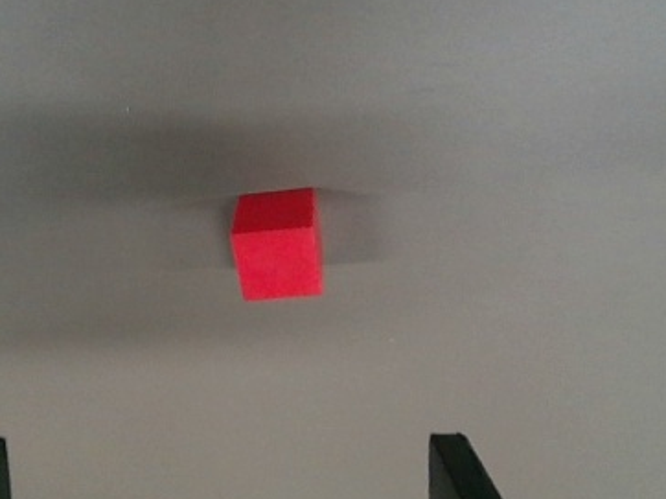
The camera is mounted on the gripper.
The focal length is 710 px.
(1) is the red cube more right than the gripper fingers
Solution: Yes
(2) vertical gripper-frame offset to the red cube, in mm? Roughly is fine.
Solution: Up by 27mm
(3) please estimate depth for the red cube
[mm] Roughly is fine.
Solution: 302mm
